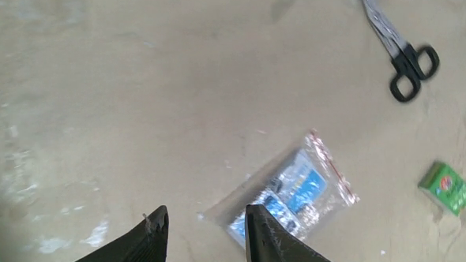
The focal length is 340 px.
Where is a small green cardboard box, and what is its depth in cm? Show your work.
Pixel: (443, 184)
Edge pixels: (436, 201), (458, 176)
Span in the image = √((458 − 436)² + (201 − 176)²) = 33 px
Real span ≈ 3.7 cm
Depth = focal length × real span ÷ span in the image = 340 × 3.7 ÷ 33 = 38.1 cm
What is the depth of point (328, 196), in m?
0.338
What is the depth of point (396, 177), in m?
0.358
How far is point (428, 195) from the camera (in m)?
0.368
